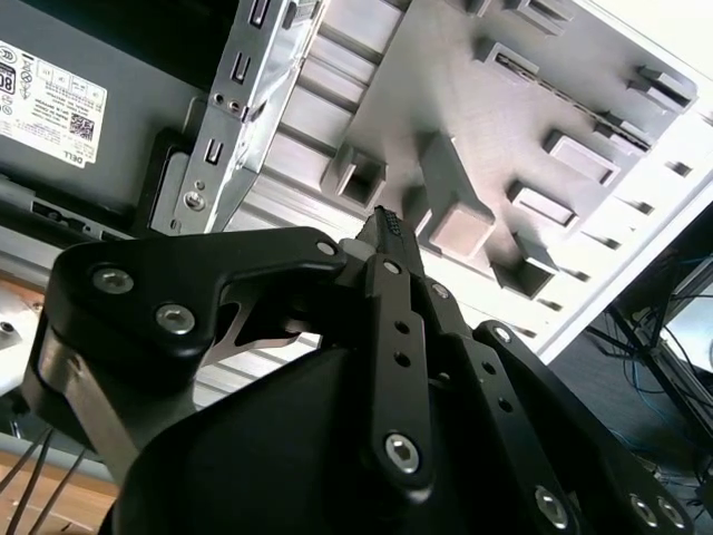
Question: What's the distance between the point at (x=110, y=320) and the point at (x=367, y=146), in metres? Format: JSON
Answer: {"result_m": 0.304}

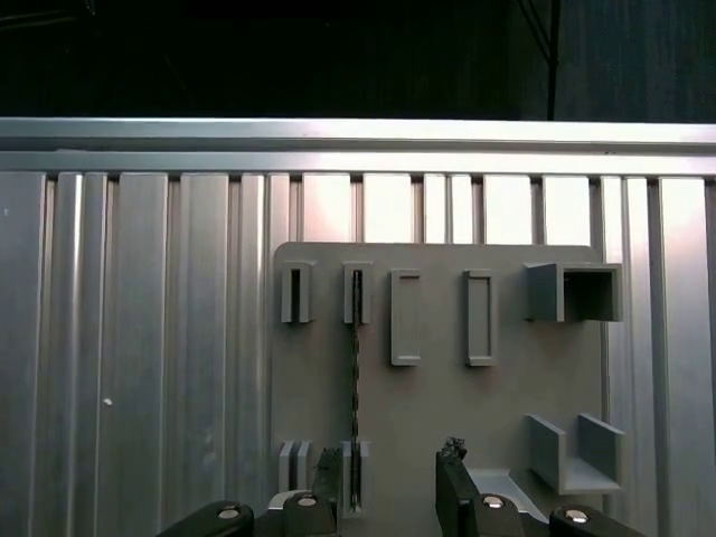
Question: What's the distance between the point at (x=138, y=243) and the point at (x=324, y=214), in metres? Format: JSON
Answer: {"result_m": 0.121}

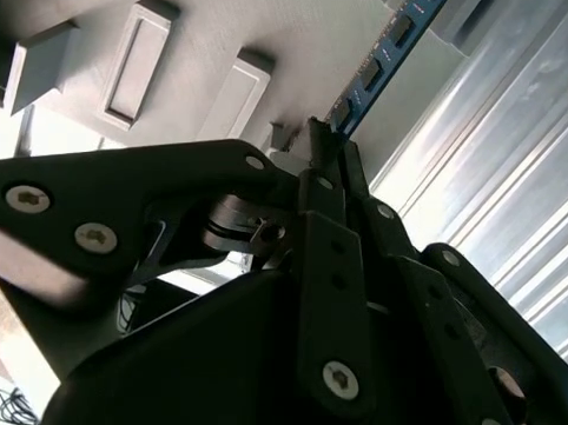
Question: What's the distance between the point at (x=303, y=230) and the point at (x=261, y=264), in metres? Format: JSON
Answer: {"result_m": 0.025}

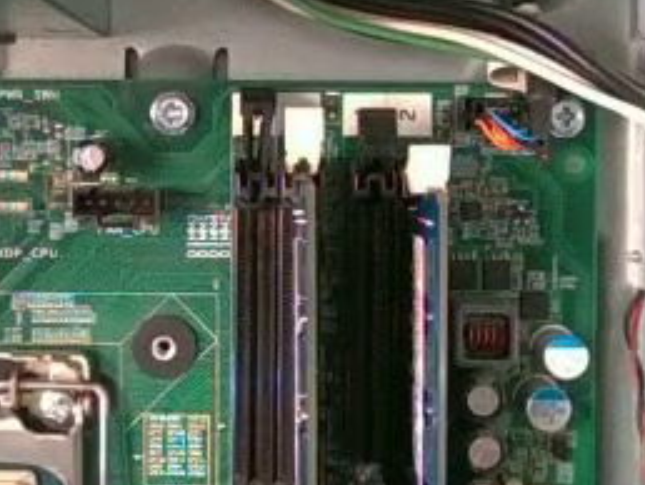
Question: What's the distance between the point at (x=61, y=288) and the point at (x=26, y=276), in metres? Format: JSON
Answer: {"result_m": 0.007}

